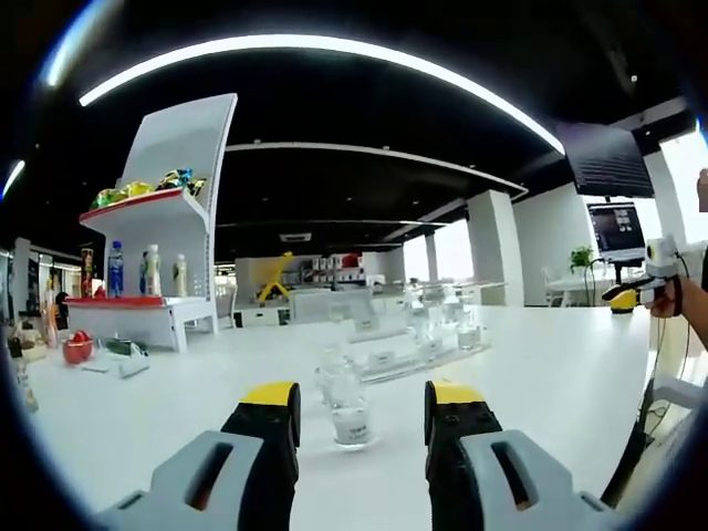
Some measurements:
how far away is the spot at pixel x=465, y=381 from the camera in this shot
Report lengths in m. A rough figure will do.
0.33 m from the camera.
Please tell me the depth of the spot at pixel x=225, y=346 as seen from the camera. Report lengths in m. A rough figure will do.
0.66 m, roughly.
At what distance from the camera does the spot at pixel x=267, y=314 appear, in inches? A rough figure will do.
Roughly 92 in from the viewpoint.
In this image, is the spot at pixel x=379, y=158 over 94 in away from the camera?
Yes
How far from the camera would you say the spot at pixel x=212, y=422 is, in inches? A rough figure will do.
Looks like 9 in.
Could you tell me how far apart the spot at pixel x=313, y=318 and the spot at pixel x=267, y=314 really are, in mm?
They're about 1364 mm apart.
